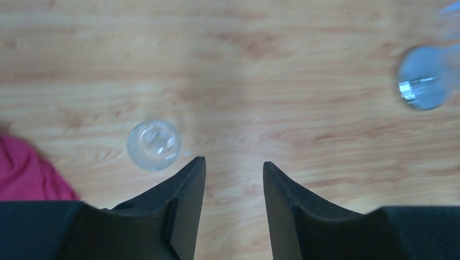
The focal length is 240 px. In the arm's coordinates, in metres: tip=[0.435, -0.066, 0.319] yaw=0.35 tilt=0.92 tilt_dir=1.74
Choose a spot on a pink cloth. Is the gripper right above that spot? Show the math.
Pink cloth: at (32, 181)
Where the gripper would land: (197, 145)
Gap right in the picture: about -0.246 m
Gap up in the picture: about -0.058 m
Picture right, in the arm's axes = (cos(yaw), sin(yaw)) = (cos(0.35), sin(0.35)) = (0.939, 0.343)
Picture up, in the arm's axes = (-sin(yaw), cos(yaw)) = (-0.343, 0.939)
Move = gap right * picture right + gap up * picture up = -0.246 * (0.939, 0.343) + (-0.058) * (-0.343, 0.939) = (-0.211, -0.139) m
Target = tip + move = (0.435, -0.066) + (-0.211, -0.139) = (0.224, -0.205) m
Length of the move = sqrt((-0.211)^2 + (-0.139)^2) = 0.253 m
Lined up (within 0.02 m)? 0.253 >= 0.02, so no
